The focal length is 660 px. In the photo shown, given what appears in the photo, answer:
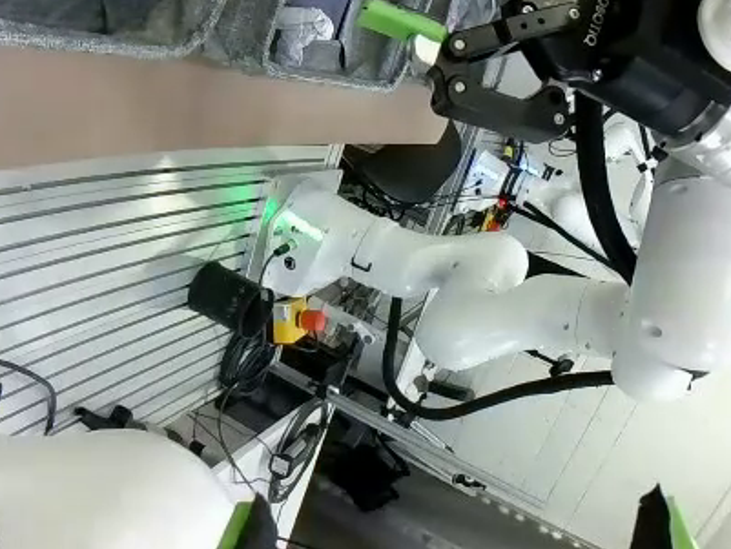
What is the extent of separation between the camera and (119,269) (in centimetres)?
77.6

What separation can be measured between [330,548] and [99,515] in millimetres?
3402

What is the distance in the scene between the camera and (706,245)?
37.1cm

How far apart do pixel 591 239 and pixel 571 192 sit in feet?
0.55

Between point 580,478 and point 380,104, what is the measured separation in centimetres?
346.0

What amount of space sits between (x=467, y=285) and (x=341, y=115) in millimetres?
315

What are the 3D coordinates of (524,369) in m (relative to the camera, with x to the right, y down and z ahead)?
(0.903, 0.535, 3.666)

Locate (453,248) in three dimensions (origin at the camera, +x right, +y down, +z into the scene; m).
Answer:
(0.136, -0.041, 1.028)

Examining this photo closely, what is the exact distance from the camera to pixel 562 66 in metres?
0.28

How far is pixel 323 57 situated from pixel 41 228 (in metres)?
0.34

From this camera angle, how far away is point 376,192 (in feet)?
5.50

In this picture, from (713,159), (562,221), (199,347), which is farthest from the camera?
(562,221)

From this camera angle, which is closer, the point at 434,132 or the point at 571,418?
the point at 434,132

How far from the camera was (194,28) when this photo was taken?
398 millimetres

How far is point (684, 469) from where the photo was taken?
3456 mm

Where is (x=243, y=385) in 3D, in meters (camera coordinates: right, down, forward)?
(-0.226, 0.201, 1.192)

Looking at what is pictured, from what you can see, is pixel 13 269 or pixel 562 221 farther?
pixel 562 221

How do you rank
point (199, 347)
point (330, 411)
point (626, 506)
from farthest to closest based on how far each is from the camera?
point (626, 506)
point (330, 411)
point (199, 347)

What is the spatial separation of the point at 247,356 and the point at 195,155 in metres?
0.45

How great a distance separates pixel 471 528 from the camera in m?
3.74

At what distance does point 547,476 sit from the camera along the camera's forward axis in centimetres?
384.0

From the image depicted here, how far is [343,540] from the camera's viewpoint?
348.8 cm

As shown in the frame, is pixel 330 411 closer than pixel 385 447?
Yes
